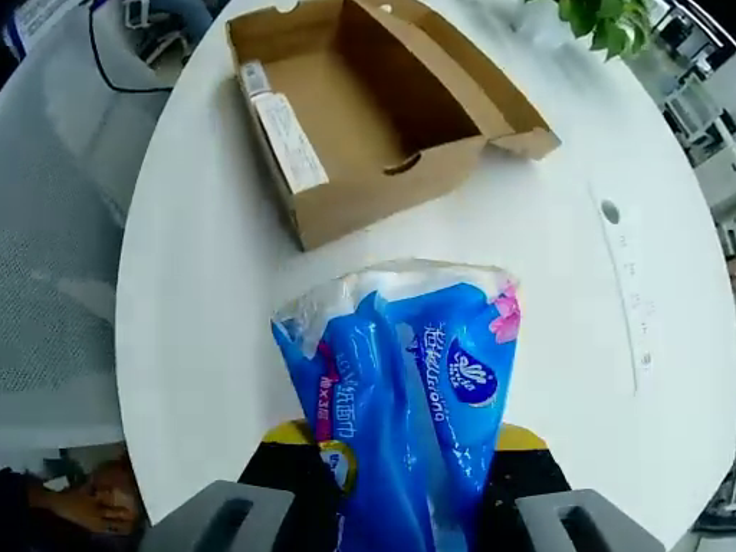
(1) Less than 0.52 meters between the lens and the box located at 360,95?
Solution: Yes
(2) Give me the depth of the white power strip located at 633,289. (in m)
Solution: Roughly 0.288 meters
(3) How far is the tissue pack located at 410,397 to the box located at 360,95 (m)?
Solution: Roughly 0.341 meters
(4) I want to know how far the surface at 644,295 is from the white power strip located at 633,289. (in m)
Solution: Roughly 0.032 meters
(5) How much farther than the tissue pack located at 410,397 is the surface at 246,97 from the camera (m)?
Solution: Roughly 0.210 meters
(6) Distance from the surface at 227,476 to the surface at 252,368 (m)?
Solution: Roughly 0.100 meters
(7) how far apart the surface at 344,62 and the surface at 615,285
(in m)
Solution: Roughly 0.452 meters
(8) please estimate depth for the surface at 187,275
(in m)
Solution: Roughly 0.238 meters
